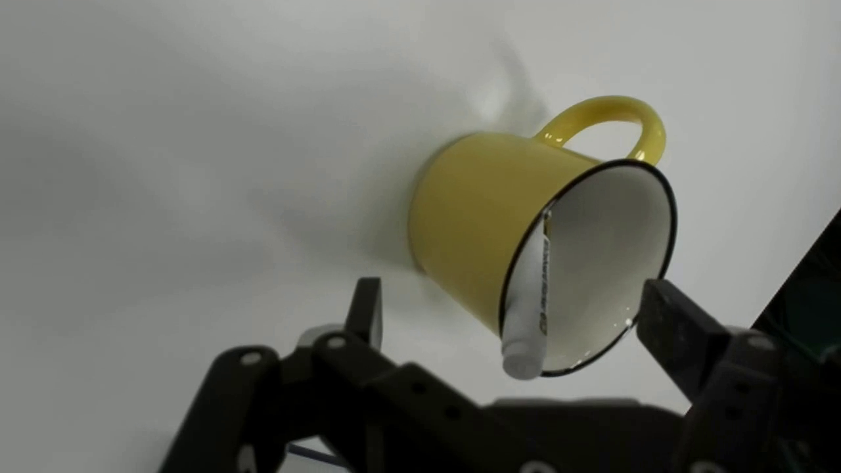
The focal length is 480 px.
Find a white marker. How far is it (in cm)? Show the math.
Pixel: (523, 320)
Opposite edges: (506, 299), (547, 300)
Apparent size = √((547 - 506)² + (300 - 299)²) = 41 px
Real size ≈ 1.4 cm
Depth = focal length · real size / apparent size = 480 · 1.4 / 41 = 16.4 cm
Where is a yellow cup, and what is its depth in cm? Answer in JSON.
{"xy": [500, 178], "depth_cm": 19.1}
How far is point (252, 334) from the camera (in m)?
0.228
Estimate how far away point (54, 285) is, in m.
0.179
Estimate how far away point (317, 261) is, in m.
0.229
